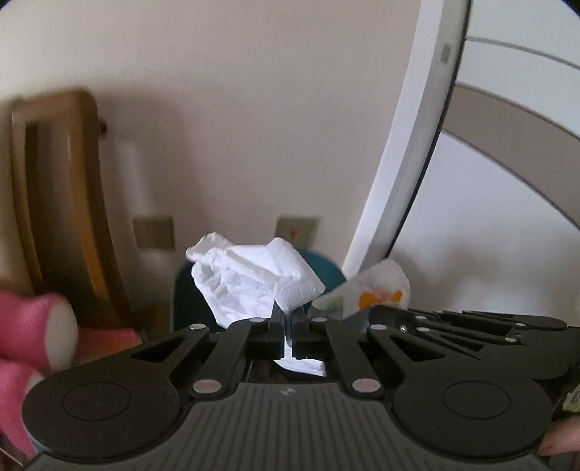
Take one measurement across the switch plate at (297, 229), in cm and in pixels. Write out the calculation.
Actual span ~ 8.4 cm
Edge pixels: (275, 231), (315, 233)
Apparent span = sqrt((315 - 275)**2 + (233 - 231)**2) = 40 px
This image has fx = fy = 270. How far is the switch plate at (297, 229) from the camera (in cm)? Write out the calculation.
Depth = focal length * actual span / apparent span = 270 * 8.4 / 40 = 56.7 cm
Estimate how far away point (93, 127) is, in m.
0.277
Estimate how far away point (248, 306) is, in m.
0.143
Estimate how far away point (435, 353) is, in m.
0.070
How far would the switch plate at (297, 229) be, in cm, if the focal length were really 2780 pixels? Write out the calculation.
Depth = focal length * actual span / apparent span = 2780 * 8.4 / 40 = 583.8 cm
